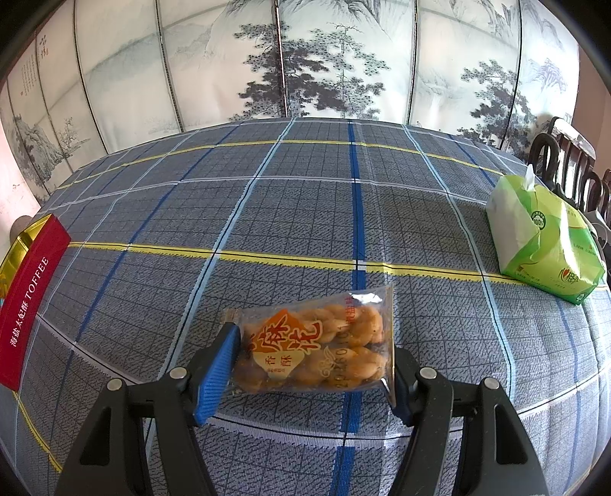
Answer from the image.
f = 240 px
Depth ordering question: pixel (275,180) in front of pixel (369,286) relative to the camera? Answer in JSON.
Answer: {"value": false}
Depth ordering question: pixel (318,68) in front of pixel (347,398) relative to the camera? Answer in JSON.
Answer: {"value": false}
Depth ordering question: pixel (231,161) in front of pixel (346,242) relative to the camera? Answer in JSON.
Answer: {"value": false}
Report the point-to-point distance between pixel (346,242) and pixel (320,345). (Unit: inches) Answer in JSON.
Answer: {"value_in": 3.8}
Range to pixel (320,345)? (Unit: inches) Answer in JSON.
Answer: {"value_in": 3.5}
